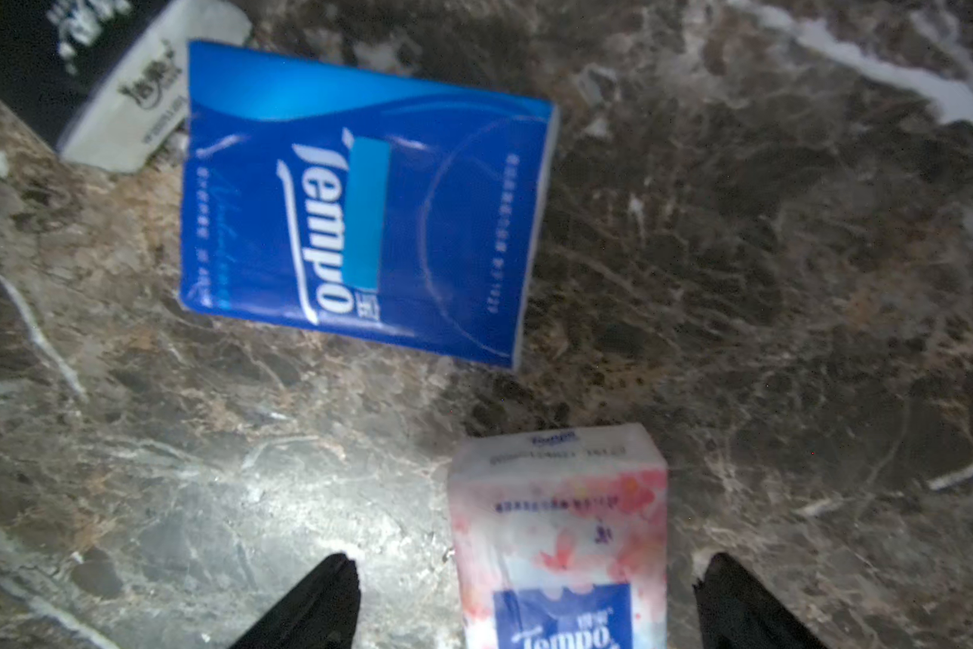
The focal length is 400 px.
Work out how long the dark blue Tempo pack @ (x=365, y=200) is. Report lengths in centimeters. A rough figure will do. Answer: 7 cm, roughly.
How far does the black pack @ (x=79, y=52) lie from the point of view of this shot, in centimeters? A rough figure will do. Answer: Somewhere near 8 cm.
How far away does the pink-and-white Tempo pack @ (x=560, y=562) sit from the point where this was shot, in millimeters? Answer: About 97 mm.
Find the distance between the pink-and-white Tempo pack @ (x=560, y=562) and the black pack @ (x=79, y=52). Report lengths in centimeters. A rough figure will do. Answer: About 15 cm apart.
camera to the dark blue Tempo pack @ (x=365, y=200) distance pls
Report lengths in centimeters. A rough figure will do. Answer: 8 cm, roughly.
